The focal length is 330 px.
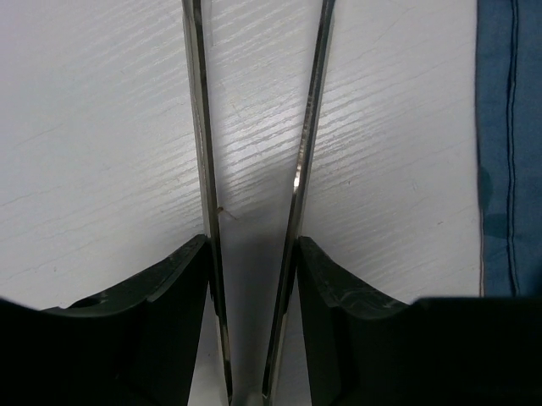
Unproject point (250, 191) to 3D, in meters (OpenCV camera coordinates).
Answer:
(-0.007, -0.007, 0.152)

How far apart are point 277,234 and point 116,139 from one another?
0.283ft

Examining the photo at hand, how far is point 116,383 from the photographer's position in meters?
0.06

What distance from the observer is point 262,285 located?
15.5 cm

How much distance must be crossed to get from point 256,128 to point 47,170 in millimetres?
100

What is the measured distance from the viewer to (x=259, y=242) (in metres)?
0.15

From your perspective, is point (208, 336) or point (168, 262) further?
point (208, 336)

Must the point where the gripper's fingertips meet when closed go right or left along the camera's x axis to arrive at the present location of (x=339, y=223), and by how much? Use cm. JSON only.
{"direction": "right", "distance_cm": 3.9}

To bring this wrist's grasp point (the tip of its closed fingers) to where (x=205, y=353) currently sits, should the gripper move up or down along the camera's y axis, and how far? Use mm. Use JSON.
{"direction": "down", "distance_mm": 54}

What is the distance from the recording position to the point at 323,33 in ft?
0.48

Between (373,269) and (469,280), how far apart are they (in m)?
0.04

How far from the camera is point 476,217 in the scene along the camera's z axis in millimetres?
149

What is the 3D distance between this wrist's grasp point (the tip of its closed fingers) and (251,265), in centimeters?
1.2

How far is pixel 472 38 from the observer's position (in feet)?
0.47

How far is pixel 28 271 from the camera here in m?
0.16

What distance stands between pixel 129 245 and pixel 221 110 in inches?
3.01

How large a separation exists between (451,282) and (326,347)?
0.10m

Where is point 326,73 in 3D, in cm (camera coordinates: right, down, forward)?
(2.7, -5.9, 14.6)

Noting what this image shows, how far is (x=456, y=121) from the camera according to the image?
14.6 cm

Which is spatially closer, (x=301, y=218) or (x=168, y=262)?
(x=168, y=262)

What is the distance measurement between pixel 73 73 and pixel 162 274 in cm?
11.3

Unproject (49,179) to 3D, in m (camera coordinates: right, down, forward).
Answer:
(-0.102, -0.013, 0.155)

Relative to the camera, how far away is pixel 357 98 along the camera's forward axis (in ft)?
0.48

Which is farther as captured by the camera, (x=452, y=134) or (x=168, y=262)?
(x=452, y=134)

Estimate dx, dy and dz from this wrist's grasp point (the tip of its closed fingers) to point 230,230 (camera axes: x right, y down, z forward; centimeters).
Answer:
(-1.0, -0.6, 0.4)
